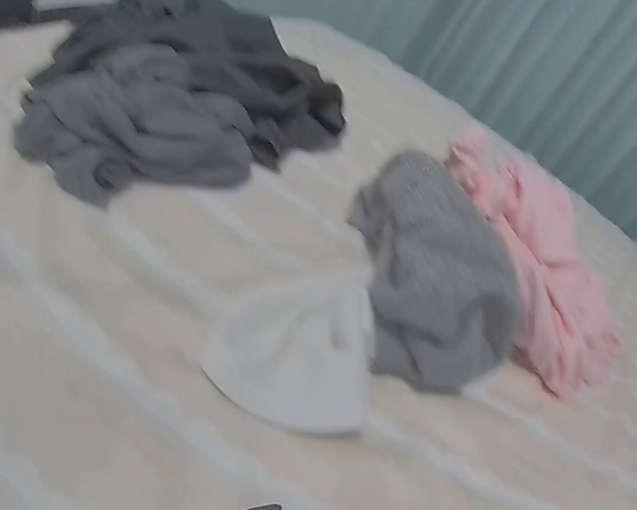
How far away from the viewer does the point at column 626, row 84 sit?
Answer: 39 inches
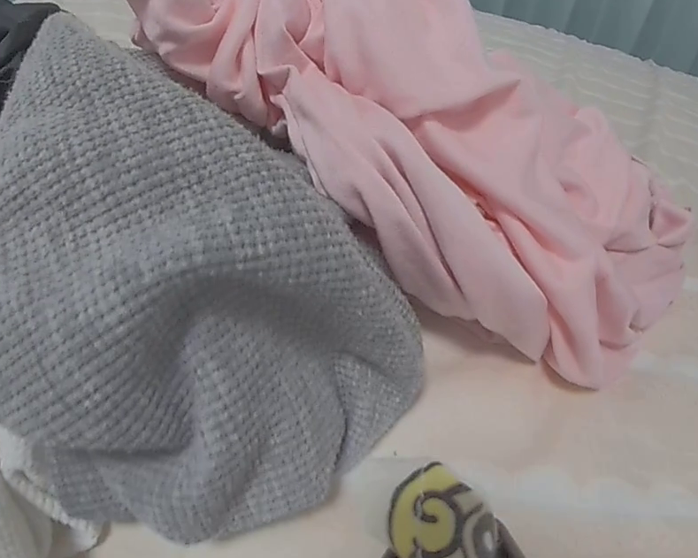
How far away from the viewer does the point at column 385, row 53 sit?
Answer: 6 inches
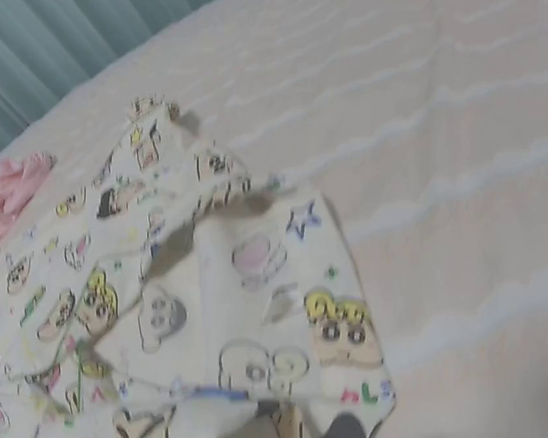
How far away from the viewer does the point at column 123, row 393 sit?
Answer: 7 inches
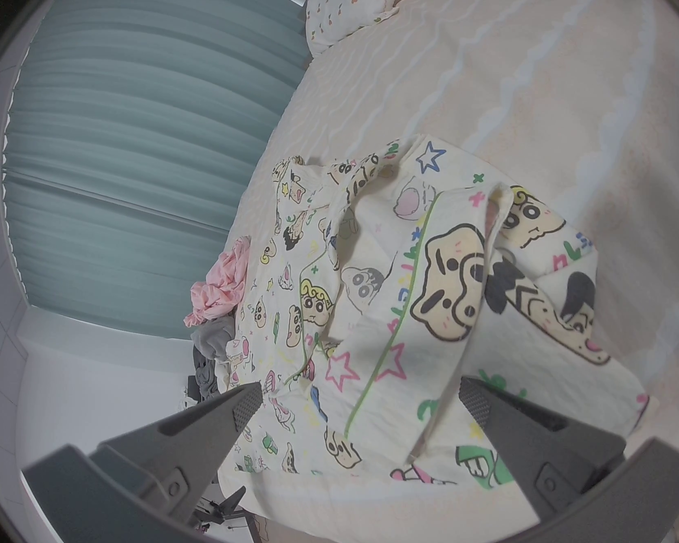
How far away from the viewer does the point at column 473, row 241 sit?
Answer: 3 inches
